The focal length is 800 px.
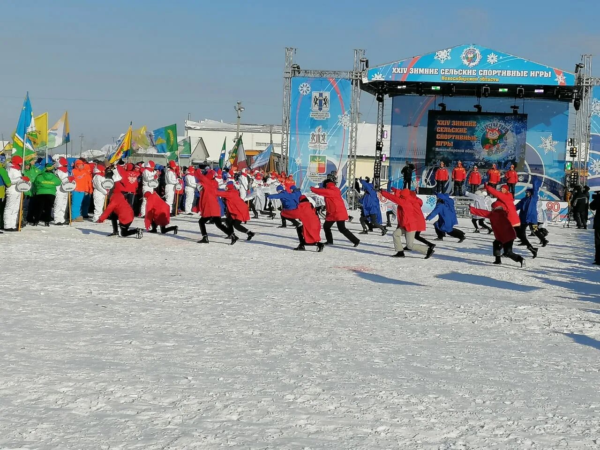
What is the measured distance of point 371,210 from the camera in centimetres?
2058

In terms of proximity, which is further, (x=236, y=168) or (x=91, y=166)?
(x=236, y=168)

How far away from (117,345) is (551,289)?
685 centimetres

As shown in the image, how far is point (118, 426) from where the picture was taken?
4.18 m

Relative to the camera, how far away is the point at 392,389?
17.0 feet

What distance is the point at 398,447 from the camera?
4.02 m

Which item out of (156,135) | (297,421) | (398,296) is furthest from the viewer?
(156,135)

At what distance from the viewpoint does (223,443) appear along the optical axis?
13.1ft

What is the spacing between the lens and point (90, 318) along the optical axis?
23.9 feet

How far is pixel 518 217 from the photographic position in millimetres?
14148

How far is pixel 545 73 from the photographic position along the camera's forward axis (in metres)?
31.0

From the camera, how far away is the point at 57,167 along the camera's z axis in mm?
19453

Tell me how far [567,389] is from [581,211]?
24.3 m

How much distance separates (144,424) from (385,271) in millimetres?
8632

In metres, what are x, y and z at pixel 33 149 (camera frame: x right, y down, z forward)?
(-5.98, -1.69, 17.83)

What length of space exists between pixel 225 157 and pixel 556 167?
14187mm

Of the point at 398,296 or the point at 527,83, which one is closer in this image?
the point at 398,296

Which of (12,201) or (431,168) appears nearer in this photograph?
(12,201)

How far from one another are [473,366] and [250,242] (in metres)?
11.3

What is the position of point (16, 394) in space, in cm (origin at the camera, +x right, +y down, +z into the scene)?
(-167, 100, 468)

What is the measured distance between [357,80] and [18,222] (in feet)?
61.3

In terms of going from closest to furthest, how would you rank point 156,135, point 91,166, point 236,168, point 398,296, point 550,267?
1. point 398,296
2. point 550,267
3. point 91,166
4. point 156,135
5. point 236,168

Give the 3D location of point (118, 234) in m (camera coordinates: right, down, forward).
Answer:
(-3.84, 0.19, 16.84)
